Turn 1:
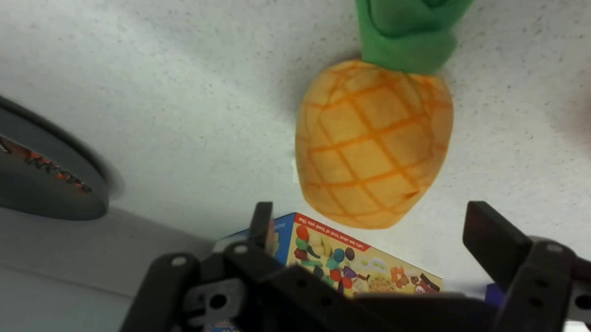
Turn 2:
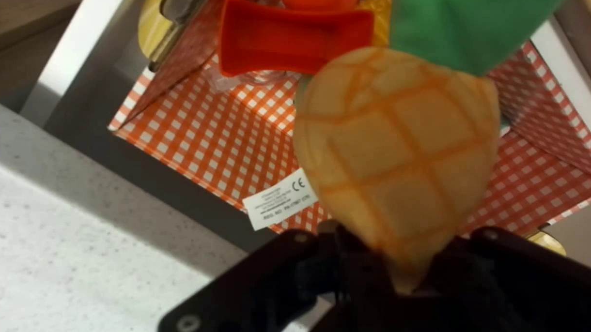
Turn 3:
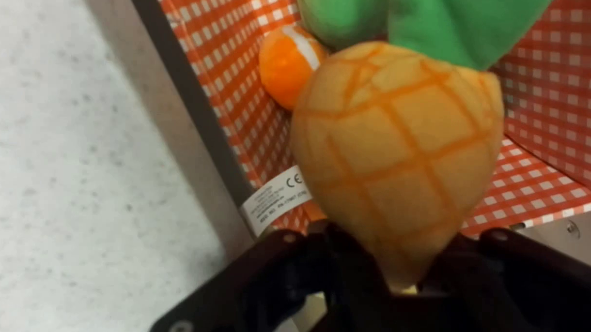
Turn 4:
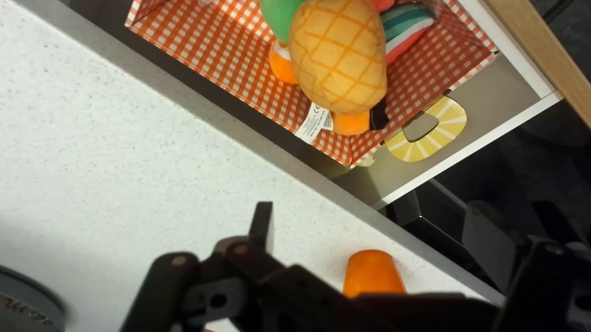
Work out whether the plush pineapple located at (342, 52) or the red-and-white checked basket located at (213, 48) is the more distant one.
I think the red-and-white checked basket.

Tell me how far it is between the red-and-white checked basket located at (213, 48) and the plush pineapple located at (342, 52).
It's about 130 mm.

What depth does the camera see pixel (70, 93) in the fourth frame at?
Pixel (70, 93) in the fourth frame sits about 266 mm away.

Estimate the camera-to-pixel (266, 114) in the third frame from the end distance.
It's roughly 293 mm from the lens.

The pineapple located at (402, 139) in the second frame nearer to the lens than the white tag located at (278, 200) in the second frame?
Yes.

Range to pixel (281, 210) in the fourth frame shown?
It's about 345 mm away.

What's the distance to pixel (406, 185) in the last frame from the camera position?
Pixel (406, 185) in the last frame sits about 410 mm away.

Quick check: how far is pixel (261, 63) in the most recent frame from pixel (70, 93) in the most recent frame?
Estimated: 172 mm.

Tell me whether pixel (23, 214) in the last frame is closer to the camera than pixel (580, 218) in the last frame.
Yes.

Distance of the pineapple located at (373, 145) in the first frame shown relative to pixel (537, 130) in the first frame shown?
128 mm or so.

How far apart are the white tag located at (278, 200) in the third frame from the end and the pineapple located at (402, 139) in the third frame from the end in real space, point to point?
Around 79 mm.

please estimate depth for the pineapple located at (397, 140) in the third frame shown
About 106 mm from the camera.

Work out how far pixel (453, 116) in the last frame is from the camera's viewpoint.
Somewhere near 327 mm.

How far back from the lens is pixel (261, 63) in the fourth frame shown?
Somewhere near 363 mm.

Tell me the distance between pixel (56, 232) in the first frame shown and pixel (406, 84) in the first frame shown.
Straight line: 480 mm.

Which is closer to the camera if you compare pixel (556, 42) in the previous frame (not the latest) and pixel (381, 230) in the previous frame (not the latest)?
Closer: pixel (381, 230) in the previous frame (not the latest)

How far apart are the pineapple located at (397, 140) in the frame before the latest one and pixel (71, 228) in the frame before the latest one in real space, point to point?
That's roughly 105 mm.

